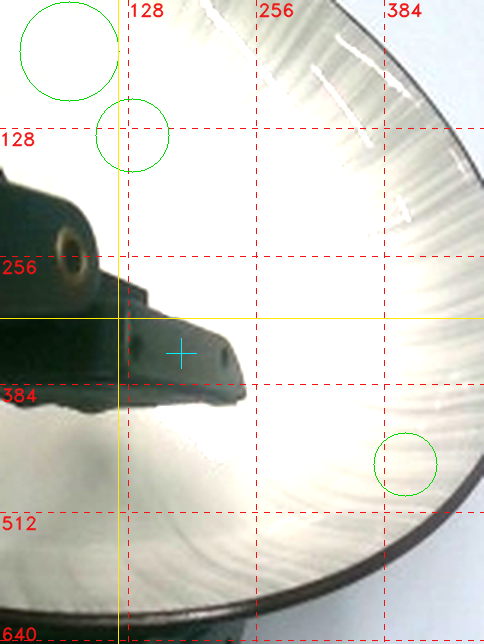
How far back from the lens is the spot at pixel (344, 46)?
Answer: About 18.4 centimetres from the camera.
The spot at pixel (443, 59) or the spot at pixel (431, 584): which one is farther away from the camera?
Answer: The spot at pixel (443, 59), it's more distant.
